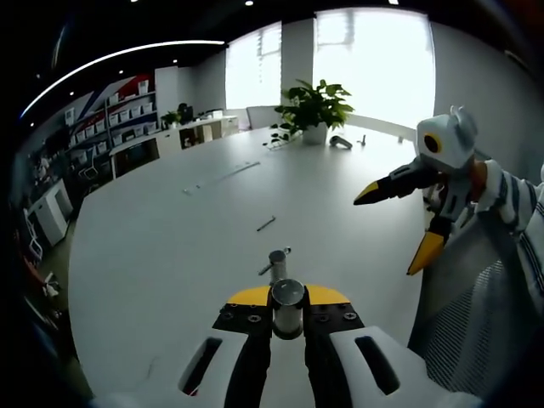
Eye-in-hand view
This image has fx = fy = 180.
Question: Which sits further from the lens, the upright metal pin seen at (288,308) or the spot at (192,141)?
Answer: the spot at (192,141)

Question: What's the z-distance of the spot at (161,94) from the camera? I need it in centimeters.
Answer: 331 cm

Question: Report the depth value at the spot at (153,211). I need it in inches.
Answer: 15 in

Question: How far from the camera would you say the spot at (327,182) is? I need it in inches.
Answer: 20 in

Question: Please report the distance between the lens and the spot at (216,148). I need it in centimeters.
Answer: 87 cm

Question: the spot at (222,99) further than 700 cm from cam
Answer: no

